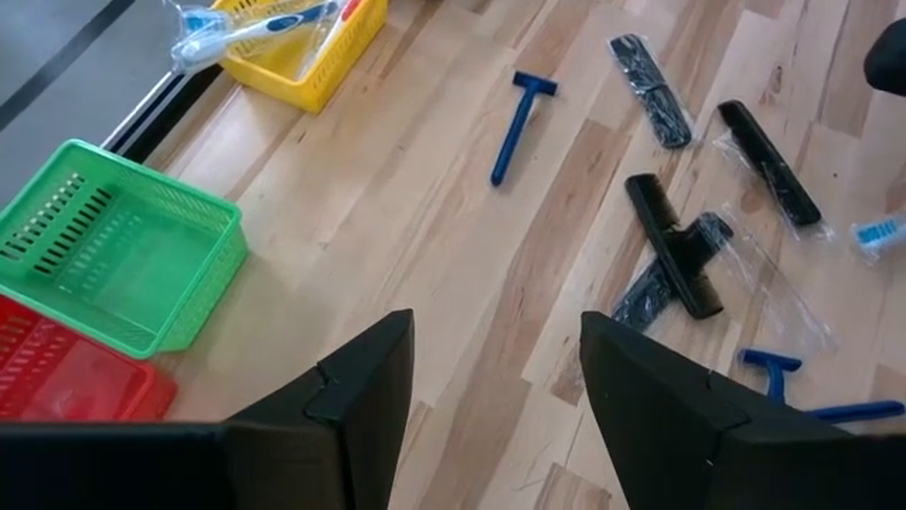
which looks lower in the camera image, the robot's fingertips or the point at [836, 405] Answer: the point at [836, 405]
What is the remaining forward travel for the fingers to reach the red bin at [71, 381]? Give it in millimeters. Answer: 181
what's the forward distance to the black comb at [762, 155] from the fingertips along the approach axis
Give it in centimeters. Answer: 29.6
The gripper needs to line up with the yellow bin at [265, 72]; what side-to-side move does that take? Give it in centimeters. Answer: left by 15.8
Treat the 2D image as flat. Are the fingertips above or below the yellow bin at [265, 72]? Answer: below
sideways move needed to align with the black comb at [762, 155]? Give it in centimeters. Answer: right by 24.8
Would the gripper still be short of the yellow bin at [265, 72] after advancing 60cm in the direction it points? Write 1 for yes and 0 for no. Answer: 0
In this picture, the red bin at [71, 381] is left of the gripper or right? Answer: left
